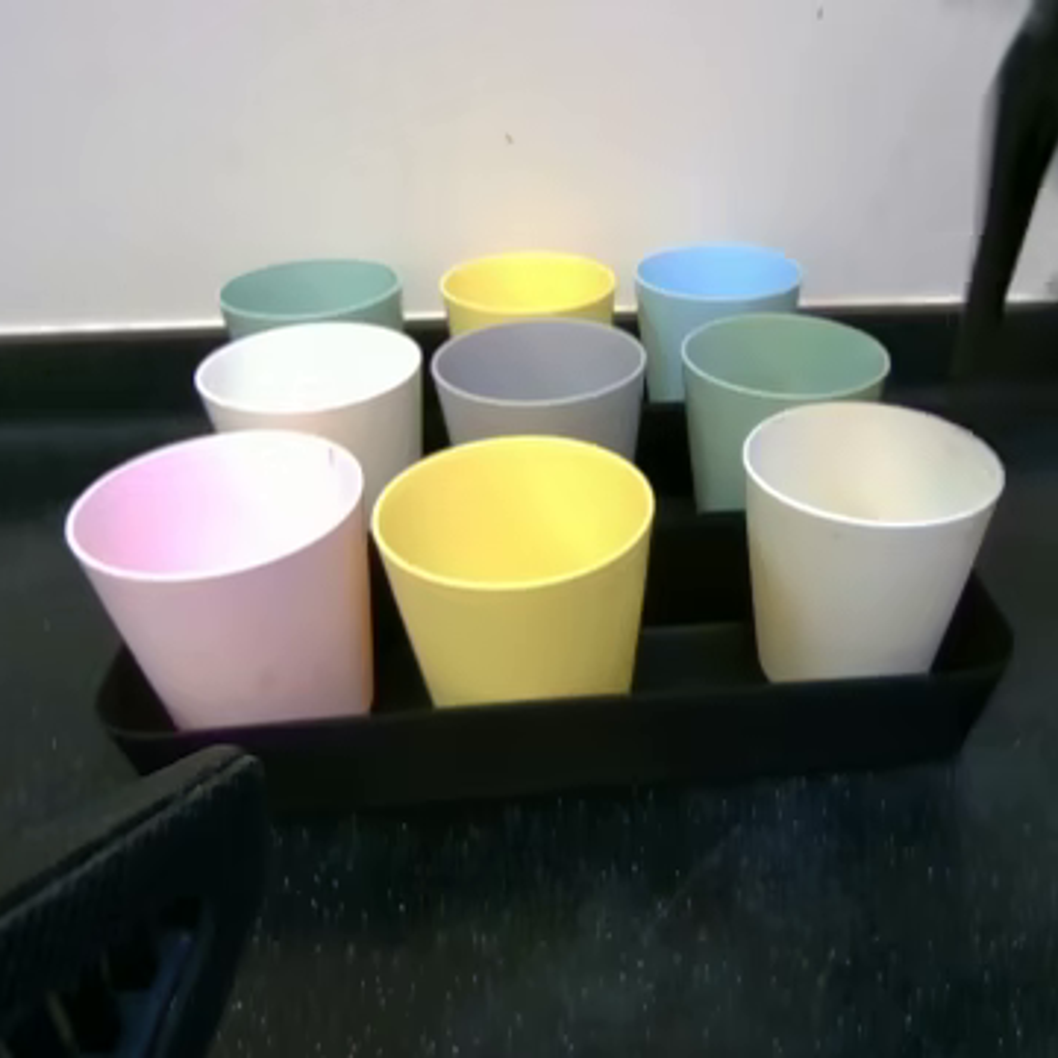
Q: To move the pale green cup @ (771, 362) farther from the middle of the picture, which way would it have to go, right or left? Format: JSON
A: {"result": "right"}
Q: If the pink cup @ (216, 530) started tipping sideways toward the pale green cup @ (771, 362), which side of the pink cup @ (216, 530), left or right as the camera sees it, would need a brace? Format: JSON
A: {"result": "right"}
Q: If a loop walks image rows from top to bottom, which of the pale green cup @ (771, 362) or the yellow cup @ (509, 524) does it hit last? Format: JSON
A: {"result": "the yellow cup"}
